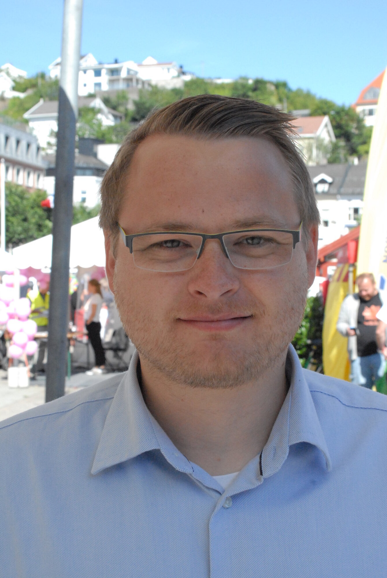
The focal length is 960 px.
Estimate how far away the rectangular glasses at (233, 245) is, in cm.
81.2
